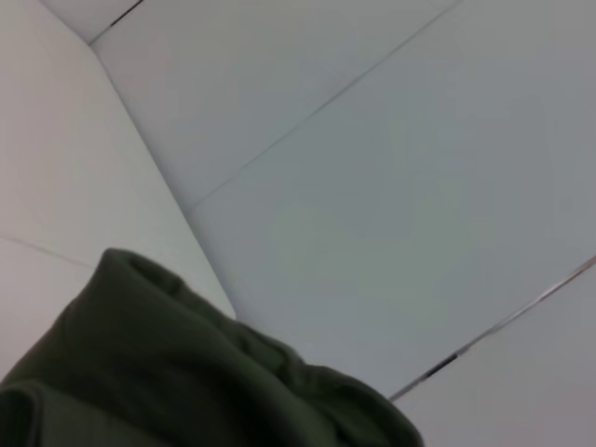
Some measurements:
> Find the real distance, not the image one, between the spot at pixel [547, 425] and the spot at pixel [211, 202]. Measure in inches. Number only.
19.8
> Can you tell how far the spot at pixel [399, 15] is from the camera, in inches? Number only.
31.3
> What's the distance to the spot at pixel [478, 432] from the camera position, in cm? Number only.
61.5
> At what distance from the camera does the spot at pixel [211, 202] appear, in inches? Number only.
32.2
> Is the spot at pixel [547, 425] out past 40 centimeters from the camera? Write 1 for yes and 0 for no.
1
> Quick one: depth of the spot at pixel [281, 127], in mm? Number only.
809
